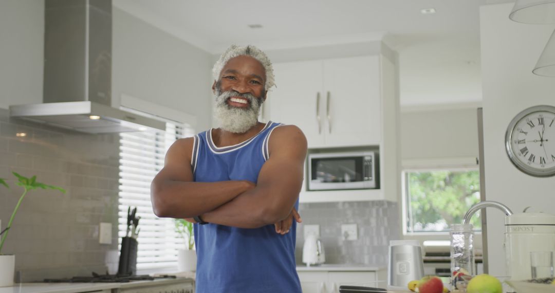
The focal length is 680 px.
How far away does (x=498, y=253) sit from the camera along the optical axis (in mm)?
4004

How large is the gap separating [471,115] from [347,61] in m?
3.34

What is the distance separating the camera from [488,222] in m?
4.06

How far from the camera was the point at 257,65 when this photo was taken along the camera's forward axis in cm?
158

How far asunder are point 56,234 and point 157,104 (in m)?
1.33

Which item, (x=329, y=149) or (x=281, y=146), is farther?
(x=329, y=149)

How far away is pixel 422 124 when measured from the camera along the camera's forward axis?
8195 millimetres

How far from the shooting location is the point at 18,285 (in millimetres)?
3184

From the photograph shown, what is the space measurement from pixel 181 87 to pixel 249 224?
370 cm

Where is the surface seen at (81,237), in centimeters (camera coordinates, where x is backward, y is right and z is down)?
(-383, -111, 52)

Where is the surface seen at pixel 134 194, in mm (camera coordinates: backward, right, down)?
(-4457, -944, 314)

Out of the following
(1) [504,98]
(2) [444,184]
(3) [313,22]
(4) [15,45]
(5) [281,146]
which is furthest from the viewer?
(2) [444,184]

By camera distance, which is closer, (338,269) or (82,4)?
(82,4)

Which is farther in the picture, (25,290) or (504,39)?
(504,39)

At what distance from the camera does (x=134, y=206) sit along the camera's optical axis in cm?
443

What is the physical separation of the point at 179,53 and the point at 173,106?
426 millimetres

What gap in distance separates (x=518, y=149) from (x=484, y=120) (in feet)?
0.88

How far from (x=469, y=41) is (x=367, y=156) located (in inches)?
50.8

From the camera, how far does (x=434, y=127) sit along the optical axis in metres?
8.14

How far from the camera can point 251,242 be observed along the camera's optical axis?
4.84ft

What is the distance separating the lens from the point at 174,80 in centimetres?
493

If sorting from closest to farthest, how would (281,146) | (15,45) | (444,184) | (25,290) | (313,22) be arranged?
(281,146), (25,290), (15,45), (313,22), (444,184)

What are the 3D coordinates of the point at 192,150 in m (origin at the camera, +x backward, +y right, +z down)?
(-1.61, -0.20, 0.01)
